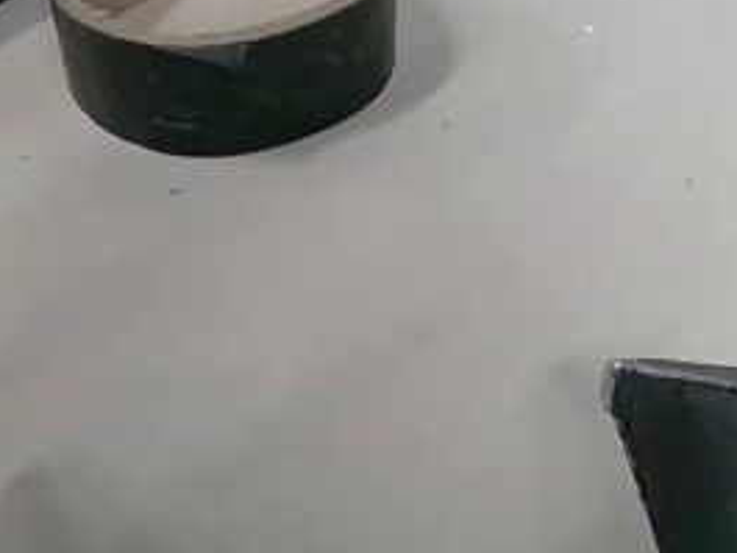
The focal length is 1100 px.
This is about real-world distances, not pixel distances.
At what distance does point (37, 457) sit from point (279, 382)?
0.03 m

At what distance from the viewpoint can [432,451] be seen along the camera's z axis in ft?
0.39

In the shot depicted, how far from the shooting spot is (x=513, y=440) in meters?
0.12

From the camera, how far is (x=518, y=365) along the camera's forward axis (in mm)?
128

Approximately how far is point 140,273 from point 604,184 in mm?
63

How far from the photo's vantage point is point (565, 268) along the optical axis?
141mm

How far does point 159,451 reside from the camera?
0.391 feet

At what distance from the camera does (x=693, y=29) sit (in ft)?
0.60

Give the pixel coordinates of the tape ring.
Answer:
[221,4]

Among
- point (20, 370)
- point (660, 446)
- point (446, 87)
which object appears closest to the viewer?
point (660, 446)

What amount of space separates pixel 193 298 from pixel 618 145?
0.06 metres

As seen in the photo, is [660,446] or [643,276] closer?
[660,446]

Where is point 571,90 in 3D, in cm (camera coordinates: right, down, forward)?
(2.9, -2.7, 16.9)

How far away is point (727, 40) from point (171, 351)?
0.10 m

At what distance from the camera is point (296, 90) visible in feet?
0.51

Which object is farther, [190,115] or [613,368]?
[190,115]

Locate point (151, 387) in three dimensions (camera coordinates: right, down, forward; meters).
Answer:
(-0.025, 0.013, 0.125)

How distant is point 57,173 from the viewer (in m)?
0.16
